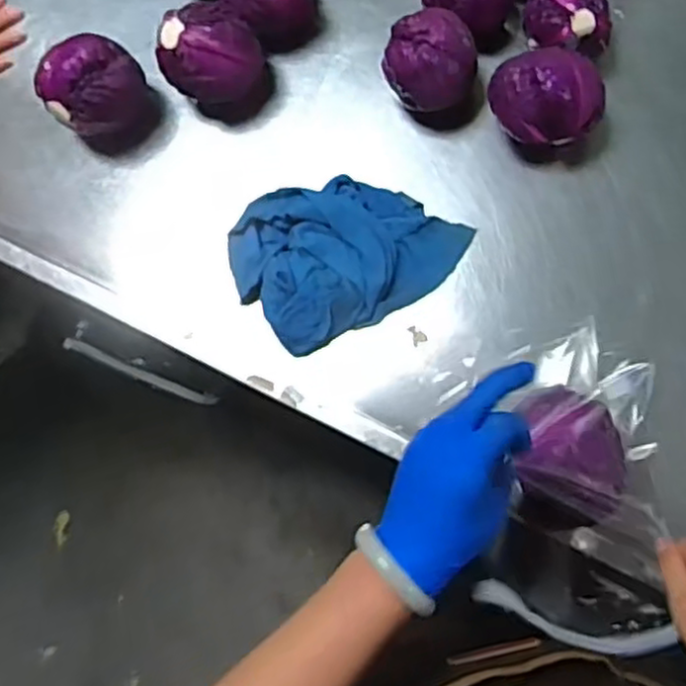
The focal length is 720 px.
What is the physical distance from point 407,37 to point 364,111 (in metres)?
0.119

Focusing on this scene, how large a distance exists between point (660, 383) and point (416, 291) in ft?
0.840

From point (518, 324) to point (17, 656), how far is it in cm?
118.1

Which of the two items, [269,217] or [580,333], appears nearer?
[580,333]

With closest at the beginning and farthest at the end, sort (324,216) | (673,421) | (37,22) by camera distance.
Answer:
(673,421)
(324,216)
(37,22)

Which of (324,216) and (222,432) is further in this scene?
(222,432)

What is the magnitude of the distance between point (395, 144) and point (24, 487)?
1013 millimetres

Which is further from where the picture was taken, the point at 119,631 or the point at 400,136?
the point at 119,631

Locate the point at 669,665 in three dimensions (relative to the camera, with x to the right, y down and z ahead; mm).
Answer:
(251, 239, 559)

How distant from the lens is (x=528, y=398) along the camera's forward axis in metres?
0.634

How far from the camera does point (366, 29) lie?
0.787 meters

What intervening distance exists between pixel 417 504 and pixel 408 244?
31.5cm

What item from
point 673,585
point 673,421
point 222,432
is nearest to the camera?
point 673,585

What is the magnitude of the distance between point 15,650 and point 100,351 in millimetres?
742

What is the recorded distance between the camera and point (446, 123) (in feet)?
2.434

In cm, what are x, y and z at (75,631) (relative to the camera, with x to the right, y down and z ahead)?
(-43.2, 46.6, 144.6)

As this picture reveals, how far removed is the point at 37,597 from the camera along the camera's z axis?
1.478m

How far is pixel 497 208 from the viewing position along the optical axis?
2.383ft

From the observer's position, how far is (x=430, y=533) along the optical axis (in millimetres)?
482

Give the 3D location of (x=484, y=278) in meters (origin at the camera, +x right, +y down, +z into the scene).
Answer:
(0.149, -0.070, 0.725)

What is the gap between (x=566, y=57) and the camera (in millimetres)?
634

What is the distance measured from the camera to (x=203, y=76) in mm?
732

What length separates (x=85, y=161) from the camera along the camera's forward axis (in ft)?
2.664
